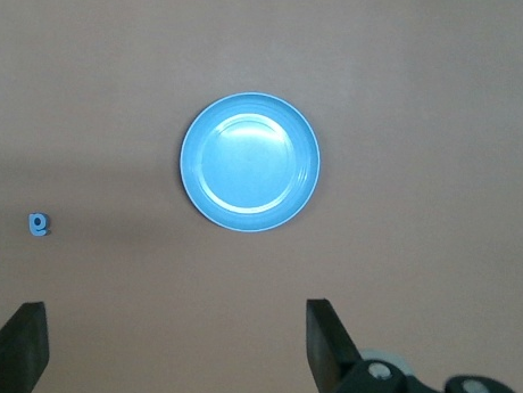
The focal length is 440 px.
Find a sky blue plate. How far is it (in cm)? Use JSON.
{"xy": [248, 161], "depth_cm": 63.9}
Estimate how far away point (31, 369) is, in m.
0.13
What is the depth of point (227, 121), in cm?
63.5
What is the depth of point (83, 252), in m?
0.65
